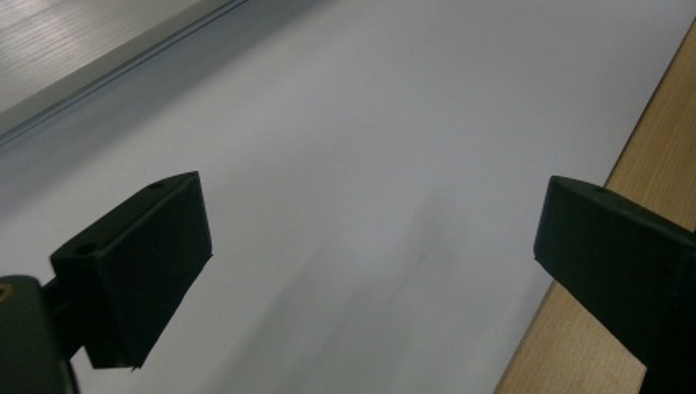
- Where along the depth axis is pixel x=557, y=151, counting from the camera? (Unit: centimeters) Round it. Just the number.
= 17
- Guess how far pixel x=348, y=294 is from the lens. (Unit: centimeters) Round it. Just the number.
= 14
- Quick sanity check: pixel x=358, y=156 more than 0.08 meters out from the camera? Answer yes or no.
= yes
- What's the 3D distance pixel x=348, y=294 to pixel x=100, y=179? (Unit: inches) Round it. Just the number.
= 5
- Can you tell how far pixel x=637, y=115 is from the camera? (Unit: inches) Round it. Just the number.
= 7
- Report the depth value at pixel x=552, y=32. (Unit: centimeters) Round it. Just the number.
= 22
